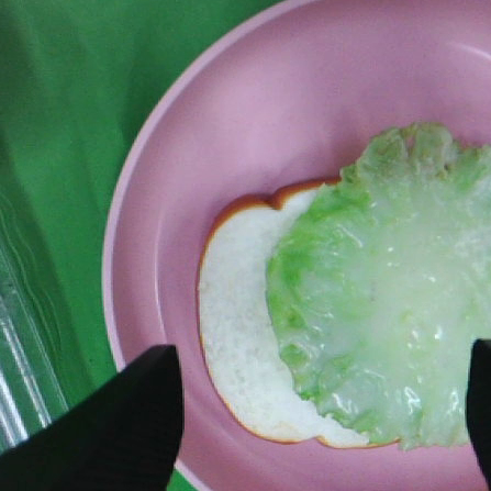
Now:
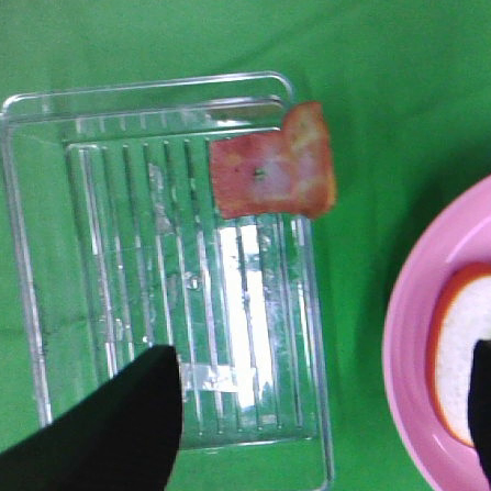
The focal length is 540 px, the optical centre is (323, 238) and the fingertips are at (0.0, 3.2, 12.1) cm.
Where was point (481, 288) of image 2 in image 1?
[236, 228]
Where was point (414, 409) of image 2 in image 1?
[205, 411]
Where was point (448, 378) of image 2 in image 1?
[224, 361]
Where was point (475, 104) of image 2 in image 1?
out of view
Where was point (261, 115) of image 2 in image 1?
out of view
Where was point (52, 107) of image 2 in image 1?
out of view
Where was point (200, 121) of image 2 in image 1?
out of view
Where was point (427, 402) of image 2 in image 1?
[216, 398]
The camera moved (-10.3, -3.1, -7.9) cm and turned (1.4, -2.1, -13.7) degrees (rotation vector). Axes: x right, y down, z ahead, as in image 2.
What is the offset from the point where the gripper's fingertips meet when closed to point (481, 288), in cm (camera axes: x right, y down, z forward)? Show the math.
In image 1: (236, 228)
Lens distortion: small
Without the rotation = (236, 228) rotated by (-1.4, 2.1, 13.7) degrees = (259, 223)
Parallax in x = 259 − 481 = -222 px
Pixels from centre = 259 − 323 = -64 px
Depth = (focal length × move right − pixels from centre × move ahead) ÷ parallax = (540 × (-10.3) − (-64) × (-7.9)) ÷ (-222) = (-5562 − 505.6) ÷ (-222) = -6067.6 ÷ (-222) = 27.3 cm
Right of the camera = (x − centre x) × depth ÷ focal length = (481 − 323) × 27.3 ÷ 540 = 8.0 cm
Down from the camera = (y − centre y) × depth ÷ focal length = (288 − 238) × 27.3 ÷ 540 = 2.5 cm
Offset = (right, down, depth) − fingertips = (8.0, 2.5, 27.3) − (0.0, 3.2, 12.1) = (8.0, -0.7, 15.2) cm
Between the fingers? no
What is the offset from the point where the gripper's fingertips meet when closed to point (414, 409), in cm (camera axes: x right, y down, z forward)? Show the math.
In image 1: (205, 411)
Lens distortion: small
Without the rotation = (205, 411) rotated by (-1.4, 2.1, 13.7) degrees = (186, 393)
Parallax in x = 186 − 414 = -228 px
Pixels from centre = 186 − 323 = -137 px
Depth = (focal length × move right − pixels from centre × move ahead) ÷ parallax = (540 × (-10.3) − (-137) × (-7.9)) ÷ (-228) = (-5562 − 1082.3) ÷ (-228) = -6644.3 ÷ (-228) = 29.1 cm
Right of the camera = (x − centre x) × depth ÷ focal length = (414 − 323) × 29.1 ÷ 540 = 4.9 cm
Down from the camera = (y − centre y) × depth ÷ focal length = (409 − 238) × 29.1 ÷ 540 = 9.2 cm
Offset = (right, down, depth) − fingertips = (4.9, 9.2, 29.1) − (0.0, 3.2, 12.1) = (4.9, 6.0, 17.0) cm
Between the fingers? no
